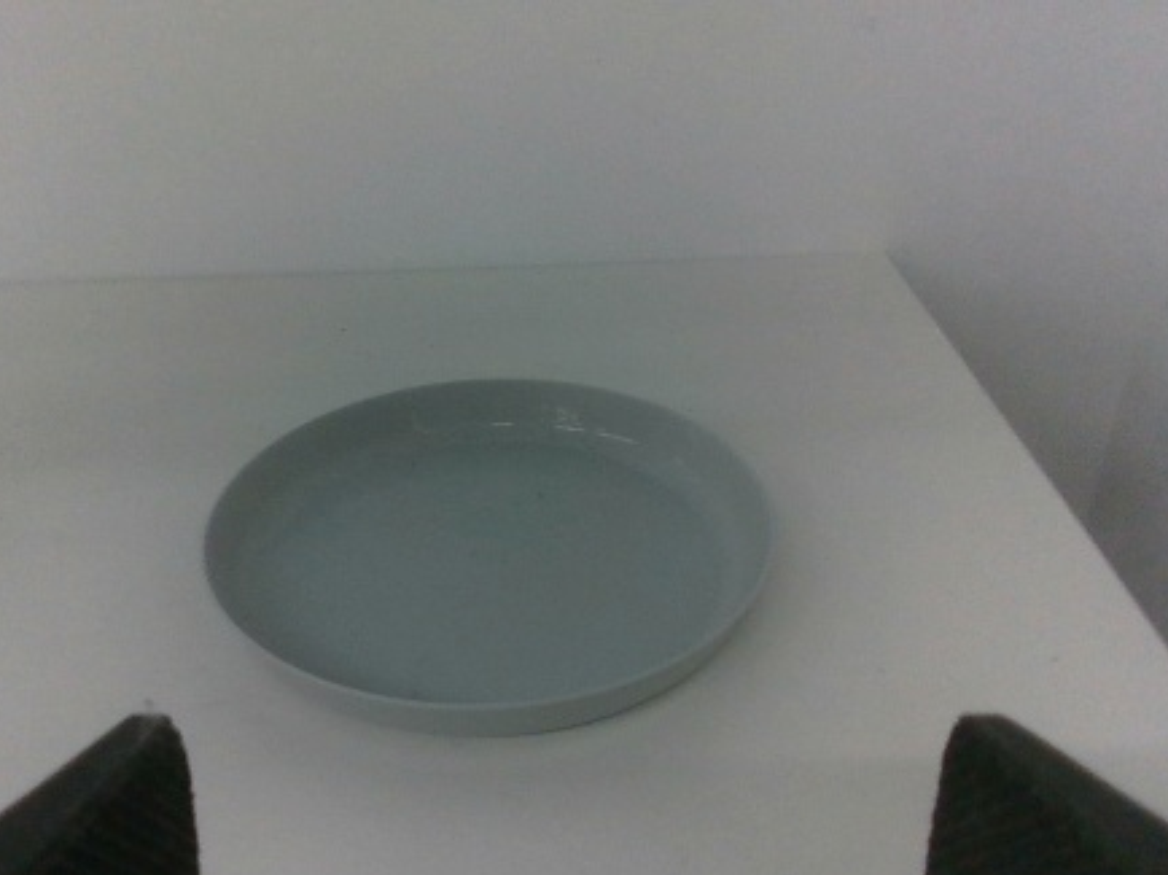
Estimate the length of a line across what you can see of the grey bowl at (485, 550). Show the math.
Actual size ≈ 17.8 cm
Edges: (205, 557), (765, 557)
Size in pixels = 765 − 205 = 560 px
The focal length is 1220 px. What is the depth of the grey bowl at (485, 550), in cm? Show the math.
Distance = focal length × actual size ÷ size in pixels = 1220 × 17.8 ÷ 560 = 38.8 cm
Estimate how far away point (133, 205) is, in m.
0.61
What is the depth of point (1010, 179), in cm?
60.9
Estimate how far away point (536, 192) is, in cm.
60.6
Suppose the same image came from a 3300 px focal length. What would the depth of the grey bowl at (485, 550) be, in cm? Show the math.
Distance = focal length × actual size ÷ size in pixels = 3300 × 17.8 ÷ 560 = 104.9 cm
